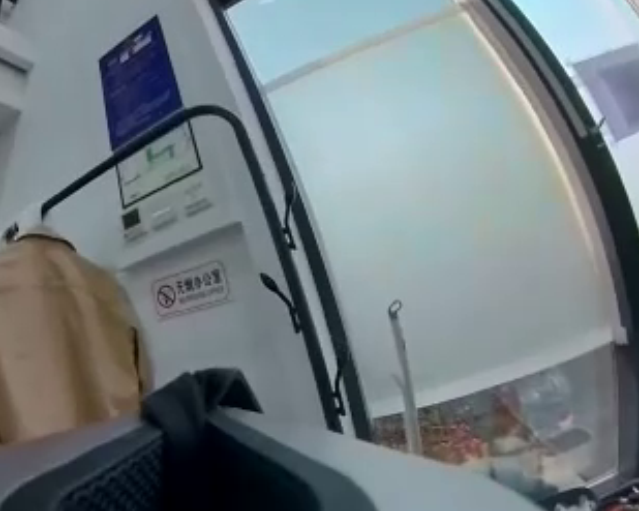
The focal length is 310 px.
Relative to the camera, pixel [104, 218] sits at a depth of eighty-four centimetres.
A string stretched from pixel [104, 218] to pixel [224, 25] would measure ninety-eight centimetres.
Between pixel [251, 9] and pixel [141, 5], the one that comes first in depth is pixel [141, 5].
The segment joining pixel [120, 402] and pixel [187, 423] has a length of eighty-two centimetres.
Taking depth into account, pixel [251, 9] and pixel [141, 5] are fifty-four centimetres apart.
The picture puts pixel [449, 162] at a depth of one hundred eight centimetres.
